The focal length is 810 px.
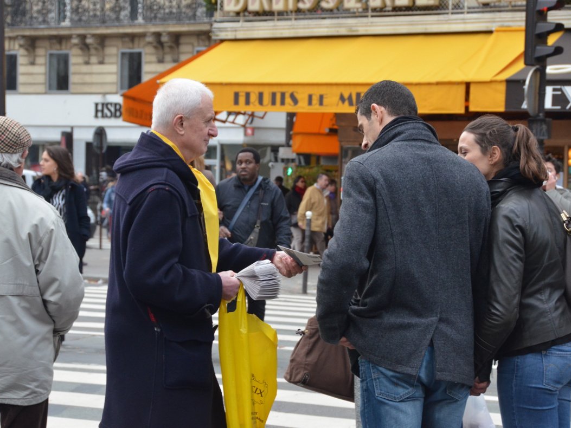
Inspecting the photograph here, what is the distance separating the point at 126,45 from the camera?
3071cm

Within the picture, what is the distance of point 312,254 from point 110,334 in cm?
94

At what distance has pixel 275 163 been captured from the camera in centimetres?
2805

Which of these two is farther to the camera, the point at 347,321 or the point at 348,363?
the point at 348,363

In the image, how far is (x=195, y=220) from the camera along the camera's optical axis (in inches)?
124

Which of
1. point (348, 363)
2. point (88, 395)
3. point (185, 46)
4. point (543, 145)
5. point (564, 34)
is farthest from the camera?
point (185, 46)

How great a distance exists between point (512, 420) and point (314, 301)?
30.5 feet

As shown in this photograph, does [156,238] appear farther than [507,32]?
No

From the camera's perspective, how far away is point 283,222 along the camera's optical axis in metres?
7.53

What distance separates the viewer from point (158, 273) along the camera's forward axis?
2.91 metres

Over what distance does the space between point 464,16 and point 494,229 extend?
12.6 m

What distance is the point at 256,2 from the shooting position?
634 inches

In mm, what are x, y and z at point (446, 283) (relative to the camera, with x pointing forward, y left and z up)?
(2897, -577, -248)

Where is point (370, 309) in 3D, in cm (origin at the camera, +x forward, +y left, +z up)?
(290, -30, -34)

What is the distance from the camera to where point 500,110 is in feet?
40.7

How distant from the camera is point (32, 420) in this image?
350 centimetres

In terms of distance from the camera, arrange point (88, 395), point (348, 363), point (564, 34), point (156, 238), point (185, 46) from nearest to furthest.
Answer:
point (156, 238)
point (348, 363)
point (88, 395)
point (564, 34)
point (185, 46)

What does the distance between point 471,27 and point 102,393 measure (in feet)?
35.3

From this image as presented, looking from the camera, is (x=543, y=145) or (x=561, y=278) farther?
(x=543, y=145)

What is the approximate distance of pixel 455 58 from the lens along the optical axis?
1362cm

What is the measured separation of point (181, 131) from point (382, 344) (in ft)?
3.74

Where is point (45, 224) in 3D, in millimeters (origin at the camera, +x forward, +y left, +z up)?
(3441, 1015, -43)

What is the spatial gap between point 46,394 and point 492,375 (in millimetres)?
5102
